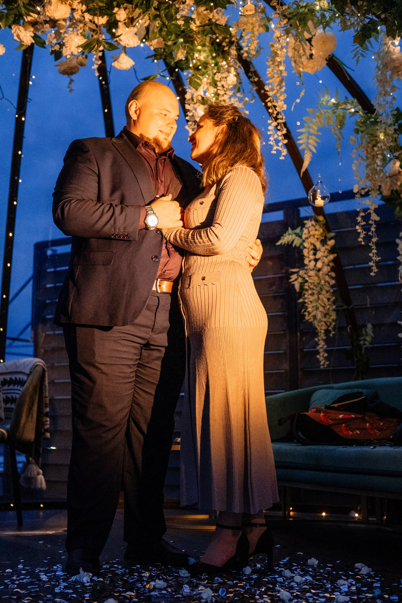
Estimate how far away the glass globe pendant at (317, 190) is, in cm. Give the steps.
Endpoints: (319, 174), (319, 206)
Real size ≈ 13.5 cm
Size in the image = 206 - 174 = 32 px
Focal length ≈ 840 px
Depth = focal length × real size / size in the image = 840 × 13.5 / 32 = 354.4 cm
